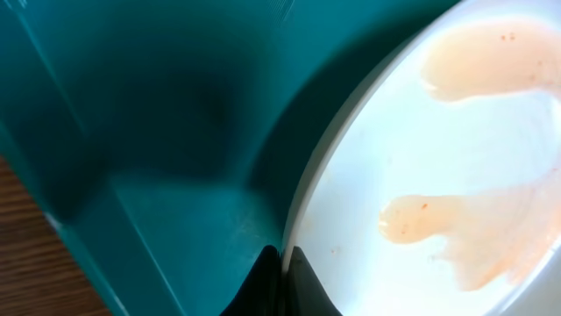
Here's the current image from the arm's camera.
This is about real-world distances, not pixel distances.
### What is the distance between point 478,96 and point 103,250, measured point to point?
14.8 cm.

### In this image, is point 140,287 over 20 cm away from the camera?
No.

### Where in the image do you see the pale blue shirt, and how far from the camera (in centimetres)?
Not visible.

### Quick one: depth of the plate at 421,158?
10.2 cm.

